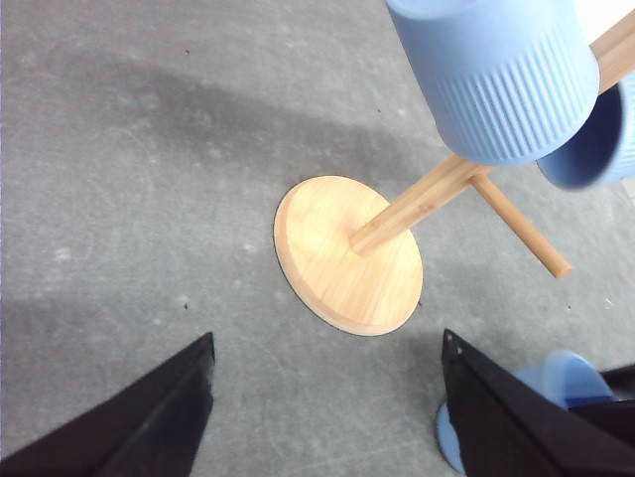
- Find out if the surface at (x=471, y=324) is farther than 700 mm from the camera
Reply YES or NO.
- NO.
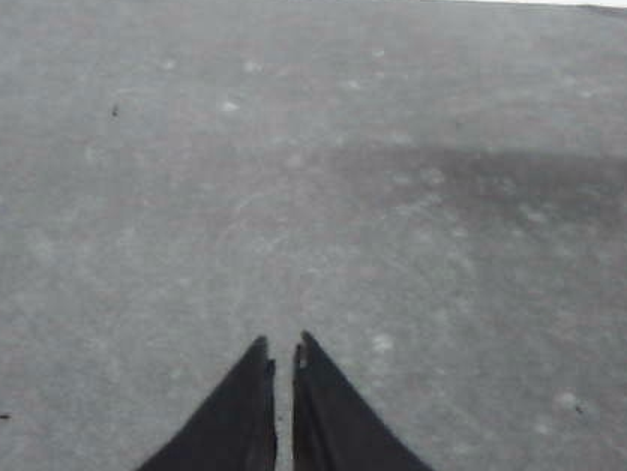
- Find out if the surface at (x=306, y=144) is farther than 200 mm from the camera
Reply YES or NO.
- YES.
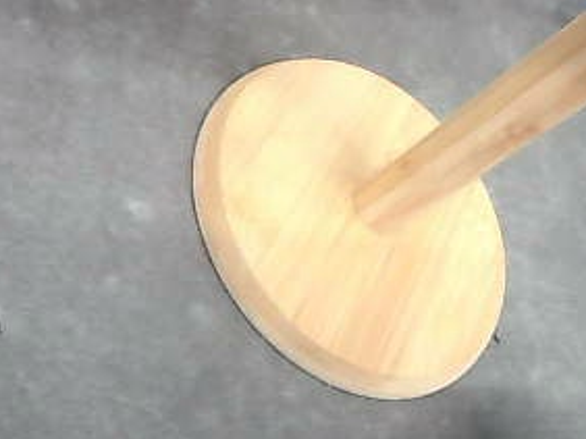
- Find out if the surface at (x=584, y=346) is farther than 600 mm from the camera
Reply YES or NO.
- NO.
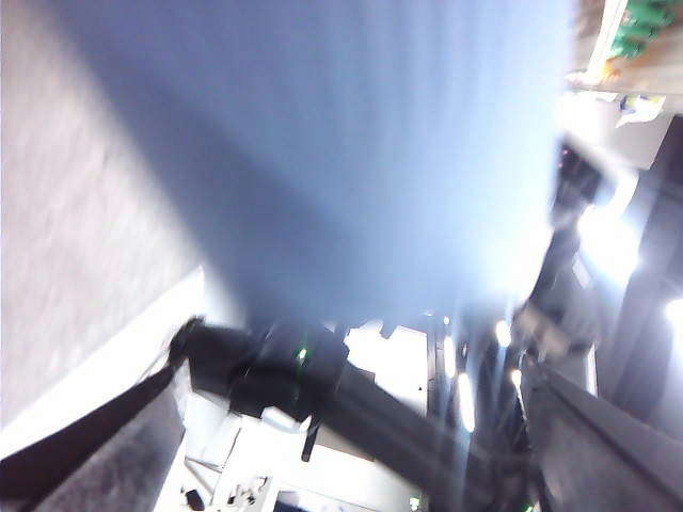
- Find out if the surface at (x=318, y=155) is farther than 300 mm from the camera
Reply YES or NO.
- NO.
